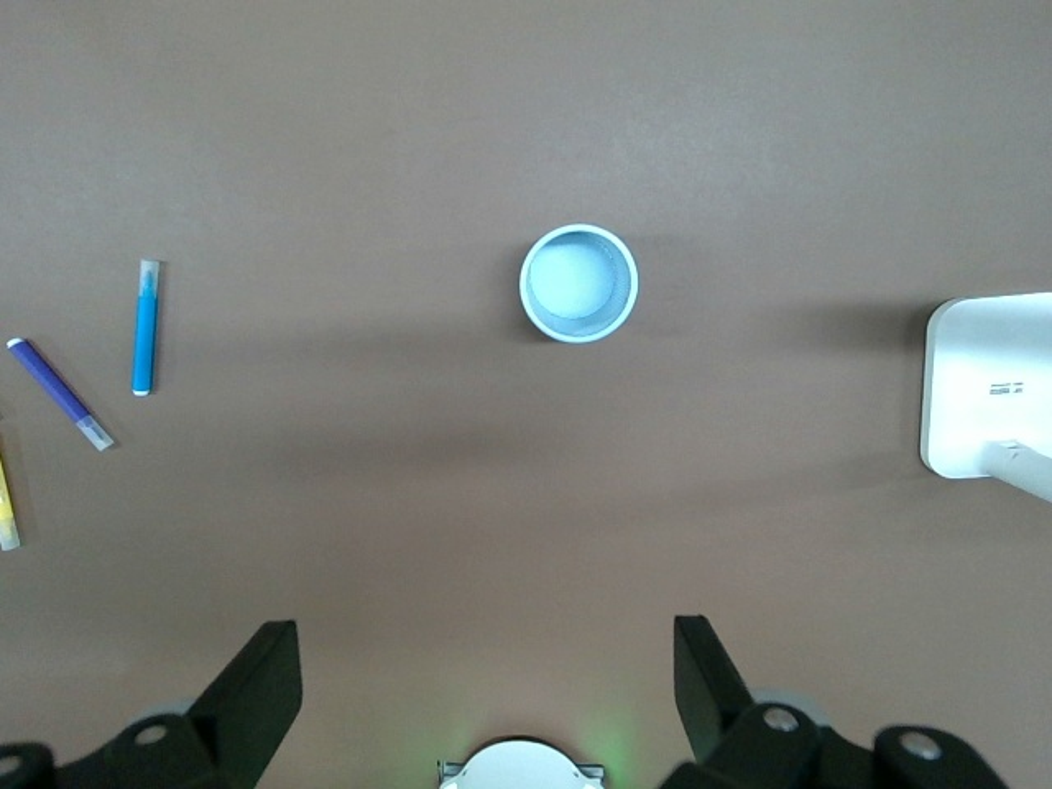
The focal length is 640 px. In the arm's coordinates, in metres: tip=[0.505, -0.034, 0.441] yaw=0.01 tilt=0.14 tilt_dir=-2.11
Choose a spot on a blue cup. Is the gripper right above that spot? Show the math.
Blue cup: pixel (579, 283)
Spot straight below the gripper: (548, 349)
Gap right in the picture ≈ 0.029 m
Gap up in the picture ≈ 0.061 m
Picture right, in the arm's axes = (cos(yaw), sin(yaw)) = (cos(0.01), sin(0.01)) = (1.000, 0.010)
Picture up, in the arm's axes = (-sin(yaw), cos(yaw)) = (-0.010, 1.000)
Move = gap right × picture right + gap up × picture up = 0.029 × (1.000, 0.010) + 0.061 × (-0.010, 1.000) = (0.028, 0.061) m
Target = tip + move = (0.505, -0.034) + (0.028, 0.061) = (0.533, 0.027) m
Distance to move = √(0.028² + 0.061²) = 0.067 m
Lined up (within 0.02 m)? 0.067 ≥ 0.02, so no
